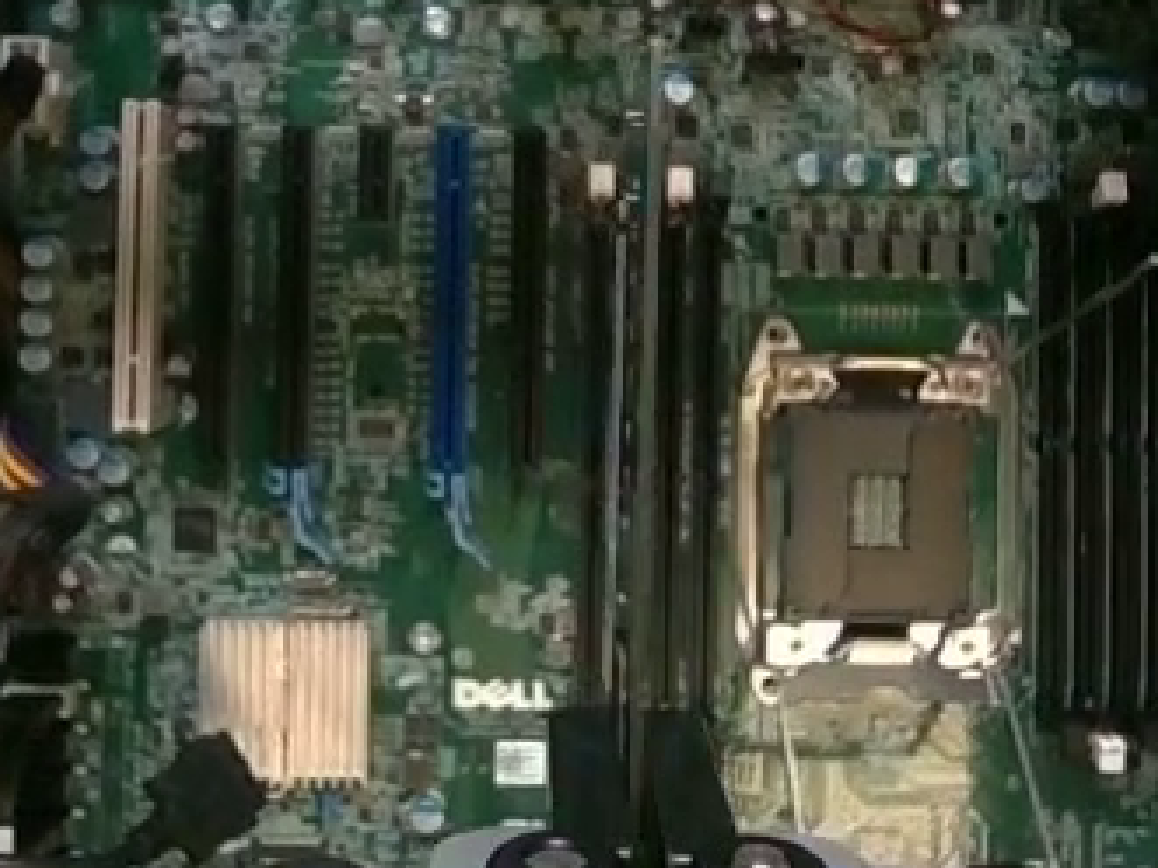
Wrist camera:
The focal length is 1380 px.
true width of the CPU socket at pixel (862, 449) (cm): 7.8
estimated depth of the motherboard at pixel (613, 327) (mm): 370
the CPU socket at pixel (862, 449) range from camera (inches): 14.7
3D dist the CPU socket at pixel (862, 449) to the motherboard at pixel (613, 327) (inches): 3.0
